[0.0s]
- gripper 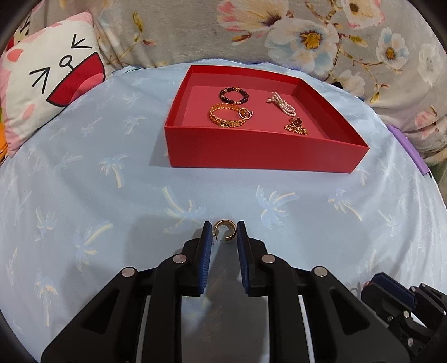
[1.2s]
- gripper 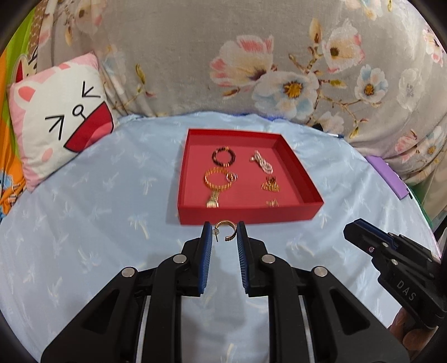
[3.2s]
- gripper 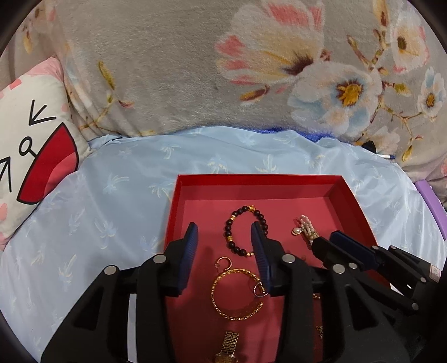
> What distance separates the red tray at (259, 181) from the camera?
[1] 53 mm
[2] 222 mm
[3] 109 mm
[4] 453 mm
2
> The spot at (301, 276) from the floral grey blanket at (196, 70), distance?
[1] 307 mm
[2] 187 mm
1
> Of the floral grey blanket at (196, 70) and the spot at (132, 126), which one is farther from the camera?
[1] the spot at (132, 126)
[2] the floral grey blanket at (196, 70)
1
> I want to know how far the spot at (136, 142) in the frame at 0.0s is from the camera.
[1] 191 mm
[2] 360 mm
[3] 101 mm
1
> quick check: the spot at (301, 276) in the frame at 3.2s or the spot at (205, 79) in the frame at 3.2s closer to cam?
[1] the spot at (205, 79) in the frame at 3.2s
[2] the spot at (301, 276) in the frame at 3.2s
2
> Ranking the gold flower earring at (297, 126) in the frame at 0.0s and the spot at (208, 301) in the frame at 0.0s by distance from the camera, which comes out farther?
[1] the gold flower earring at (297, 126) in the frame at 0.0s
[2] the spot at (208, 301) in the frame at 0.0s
1
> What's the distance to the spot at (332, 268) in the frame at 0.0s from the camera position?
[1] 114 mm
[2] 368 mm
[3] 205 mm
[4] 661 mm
1
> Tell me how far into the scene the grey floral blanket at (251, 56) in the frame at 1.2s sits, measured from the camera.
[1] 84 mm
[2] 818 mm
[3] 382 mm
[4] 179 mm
3
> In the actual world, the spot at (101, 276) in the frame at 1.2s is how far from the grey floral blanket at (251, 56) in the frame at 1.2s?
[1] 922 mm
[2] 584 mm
2
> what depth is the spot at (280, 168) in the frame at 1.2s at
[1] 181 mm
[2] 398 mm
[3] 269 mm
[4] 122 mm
2
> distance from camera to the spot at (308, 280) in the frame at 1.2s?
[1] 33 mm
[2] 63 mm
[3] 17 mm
2
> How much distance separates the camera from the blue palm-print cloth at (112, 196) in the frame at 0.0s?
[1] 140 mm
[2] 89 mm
1
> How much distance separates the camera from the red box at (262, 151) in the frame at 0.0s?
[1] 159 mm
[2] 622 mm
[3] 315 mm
1
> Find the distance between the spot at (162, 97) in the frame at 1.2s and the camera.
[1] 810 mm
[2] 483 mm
2
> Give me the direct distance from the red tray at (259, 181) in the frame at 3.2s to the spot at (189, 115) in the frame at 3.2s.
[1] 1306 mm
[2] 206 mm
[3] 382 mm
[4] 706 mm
2
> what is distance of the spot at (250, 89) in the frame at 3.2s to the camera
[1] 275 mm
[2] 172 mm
1
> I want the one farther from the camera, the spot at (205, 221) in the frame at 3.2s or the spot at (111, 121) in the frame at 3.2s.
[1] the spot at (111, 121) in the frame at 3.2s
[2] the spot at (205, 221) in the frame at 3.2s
1
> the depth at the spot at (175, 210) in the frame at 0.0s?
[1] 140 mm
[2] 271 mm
1
